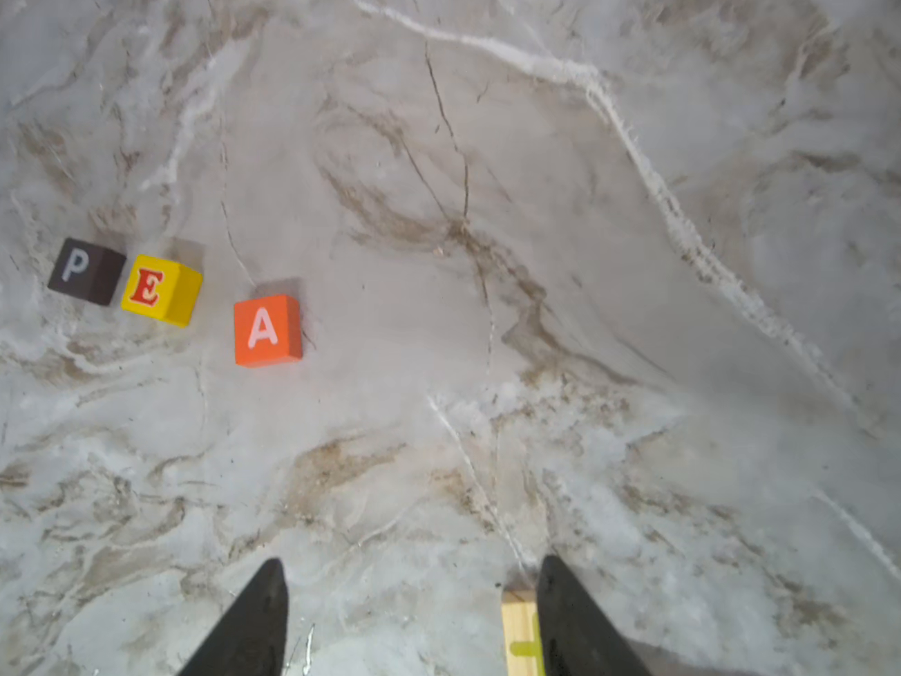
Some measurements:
### Would pushing the block at (88,267) toward the gripper mean moving it leftward in the camera's view? Format: JSON
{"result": "no"}

### Suppose two grippers wait at opposite side edges of the image. Which one, right or left, has the shorter reach to the cube at (162,287)? Format: JSON
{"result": "left"}

